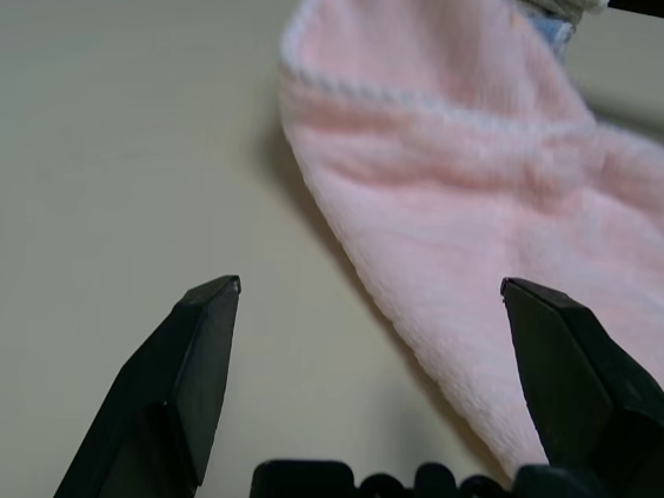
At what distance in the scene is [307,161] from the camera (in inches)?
9.56

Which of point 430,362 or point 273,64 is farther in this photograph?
point 273,64

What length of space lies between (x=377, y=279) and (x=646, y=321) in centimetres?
12.9

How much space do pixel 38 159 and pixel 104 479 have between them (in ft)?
0.86

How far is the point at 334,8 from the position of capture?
0.836ft

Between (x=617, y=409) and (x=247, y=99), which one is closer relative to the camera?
(x=617, y=409)

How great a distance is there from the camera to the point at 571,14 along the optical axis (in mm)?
431

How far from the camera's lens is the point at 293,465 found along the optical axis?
6.2 cm

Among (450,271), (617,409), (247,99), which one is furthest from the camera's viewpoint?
(247,99)

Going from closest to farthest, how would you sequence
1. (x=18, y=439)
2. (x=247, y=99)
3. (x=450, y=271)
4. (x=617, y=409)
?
(x=617, y=409) → (x=18, y=439) → (x=450, y=271) → (x=247, y=99)

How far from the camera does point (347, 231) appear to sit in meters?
0.23

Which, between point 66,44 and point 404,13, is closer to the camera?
point 404,13

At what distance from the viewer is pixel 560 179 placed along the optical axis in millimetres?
261

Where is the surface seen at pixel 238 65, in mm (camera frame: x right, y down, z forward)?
(-80, -157, 395)

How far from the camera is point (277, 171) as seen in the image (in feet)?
0.92

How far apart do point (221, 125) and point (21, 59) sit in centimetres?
19.2

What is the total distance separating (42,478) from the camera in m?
0.14

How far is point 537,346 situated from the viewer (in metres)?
0.10

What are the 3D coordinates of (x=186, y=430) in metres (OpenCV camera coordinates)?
(-0.025, 0.031, 0.080)

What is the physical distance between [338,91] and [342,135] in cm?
2.3

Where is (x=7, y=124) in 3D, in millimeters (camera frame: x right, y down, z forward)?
(-207, -80, 292)

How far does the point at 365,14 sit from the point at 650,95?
0.33 m
